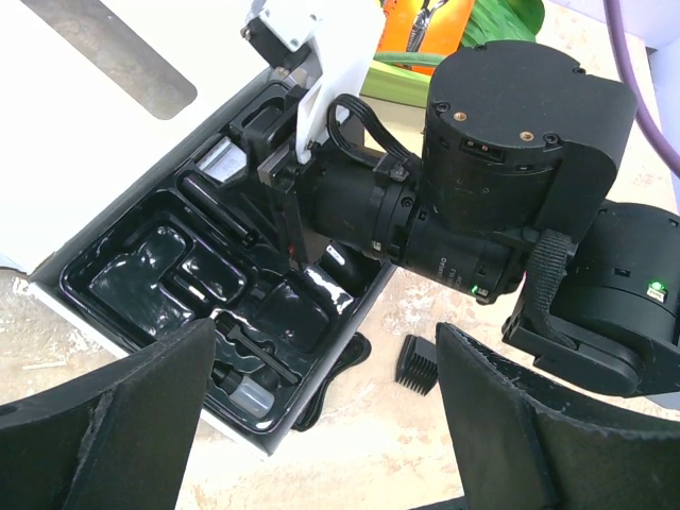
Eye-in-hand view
Looking at the image, how far left or right of the fingertips is the comb at <420, 366>, in cm?
right 8.6
Tool tip moves 6.9 centimeters along its heading. Still short of the comb at <420, 366> afterwards?
Yes
